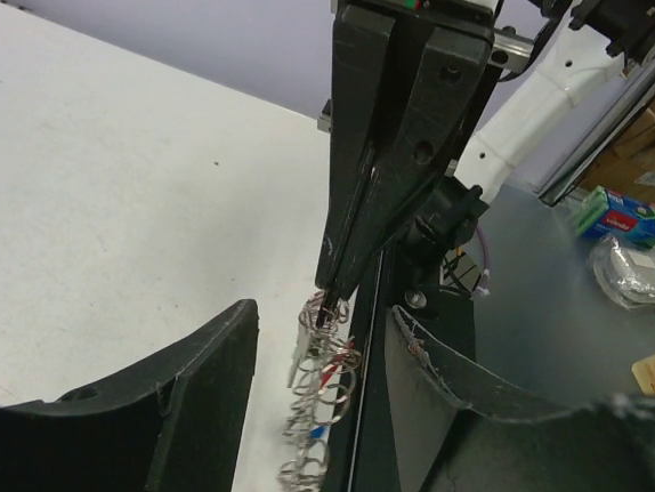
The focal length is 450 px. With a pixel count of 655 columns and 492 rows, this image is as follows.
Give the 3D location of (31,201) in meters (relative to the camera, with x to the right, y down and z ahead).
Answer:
(-0.339, -0.051, 0.515)

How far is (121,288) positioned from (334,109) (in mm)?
376

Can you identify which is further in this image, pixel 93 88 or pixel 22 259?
pixel 93 88

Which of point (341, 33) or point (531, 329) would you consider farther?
point (531, 329)

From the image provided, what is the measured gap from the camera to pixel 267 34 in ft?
2.45

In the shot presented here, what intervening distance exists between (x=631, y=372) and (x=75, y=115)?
850 millimetres

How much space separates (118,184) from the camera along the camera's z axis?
56.7cm

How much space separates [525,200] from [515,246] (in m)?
0.14

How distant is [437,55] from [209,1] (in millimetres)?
687

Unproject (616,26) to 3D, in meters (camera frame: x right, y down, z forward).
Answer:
(0.271, -0.205, 0.418)

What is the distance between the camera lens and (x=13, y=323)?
423 millimetres

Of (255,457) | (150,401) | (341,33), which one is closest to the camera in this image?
(150,401)

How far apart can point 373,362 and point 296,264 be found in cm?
15.5

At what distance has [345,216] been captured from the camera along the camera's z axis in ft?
0.69

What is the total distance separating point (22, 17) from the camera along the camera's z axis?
0.73 metres

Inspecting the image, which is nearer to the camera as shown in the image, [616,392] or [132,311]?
[132,311]

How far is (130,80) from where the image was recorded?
2.323 ft

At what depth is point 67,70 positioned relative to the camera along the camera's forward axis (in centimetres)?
68.0

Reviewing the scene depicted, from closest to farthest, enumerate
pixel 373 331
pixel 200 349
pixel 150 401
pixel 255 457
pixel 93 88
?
pixel 150 401 < pixel 200 349 < pixel 255 457 < pixel 373 331 < pixel 93 88

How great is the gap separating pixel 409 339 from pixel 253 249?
1.536 ft

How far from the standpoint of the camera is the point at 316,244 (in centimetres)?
59.6

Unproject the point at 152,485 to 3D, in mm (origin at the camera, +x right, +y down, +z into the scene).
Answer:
(-27, 37, 67)

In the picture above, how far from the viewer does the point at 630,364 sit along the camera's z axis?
24.29 inches
